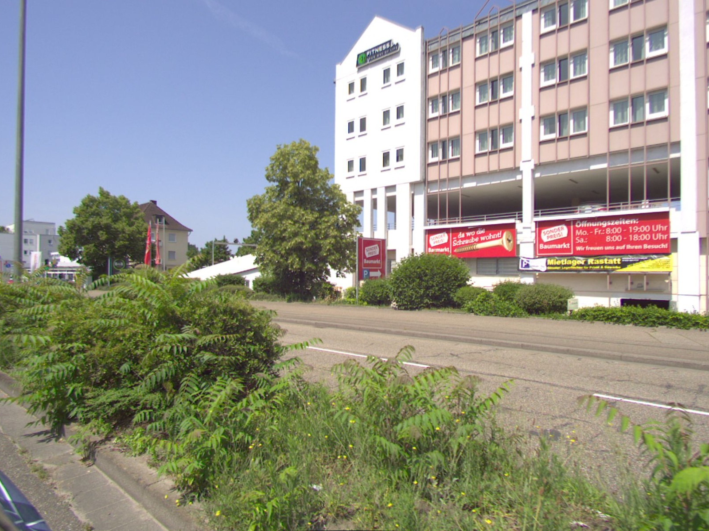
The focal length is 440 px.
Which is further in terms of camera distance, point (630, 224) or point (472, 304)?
point (630, 224)

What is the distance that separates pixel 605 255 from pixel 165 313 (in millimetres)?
20681

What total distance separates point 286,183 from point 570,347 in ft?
63.3

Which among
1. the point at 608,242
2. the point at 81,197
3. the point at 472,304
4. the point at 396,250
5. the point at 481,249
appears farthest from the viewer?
the point at 81,197

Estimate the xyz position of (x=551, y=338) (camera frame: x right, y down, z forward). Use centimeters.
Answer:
(472, 171, 1066)

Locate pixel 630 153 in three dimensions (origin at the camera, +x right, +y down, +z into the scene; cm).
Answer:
(1334, -524, 2146)

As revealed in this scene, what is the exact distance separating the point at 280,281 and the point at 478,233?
1204cm

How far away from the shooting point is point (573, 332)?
1159cm

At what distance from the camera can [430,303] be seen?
18.3 metres

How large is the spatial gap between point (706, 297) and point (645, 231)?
3680mm

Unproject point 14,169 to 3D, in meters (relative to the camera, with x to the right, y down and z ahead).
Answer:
(-7.42, -2.03, 9.56)

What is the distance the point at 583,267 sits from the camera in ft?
73.9

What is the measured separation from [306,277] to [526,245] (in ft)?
40.8

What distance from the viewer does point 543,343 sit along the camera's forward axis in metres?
10.1

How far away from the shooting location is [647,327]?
485 inches

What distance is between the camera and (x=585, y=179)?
2585 centimetres

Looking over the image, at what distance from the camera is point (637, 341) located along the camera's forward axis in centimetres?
1016

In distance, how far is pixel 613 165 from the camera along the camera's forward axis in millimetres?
22435

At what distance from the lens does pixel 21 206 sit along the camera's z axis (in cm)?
969

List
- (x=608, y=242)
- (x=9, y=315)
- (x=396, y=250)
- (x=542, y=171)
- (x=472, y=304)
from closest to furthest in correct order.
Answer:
(x=9, y=315) < (x=472, y=304) < (x=608, y=242) < (x=542, y=171) < (x=396, y=250)

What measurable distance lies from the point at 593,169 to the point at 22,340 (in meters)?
25.0

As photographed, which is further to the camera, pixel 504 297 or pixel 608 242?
pixel 608 242

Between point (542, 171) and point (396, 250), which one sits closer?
point (542, 171)
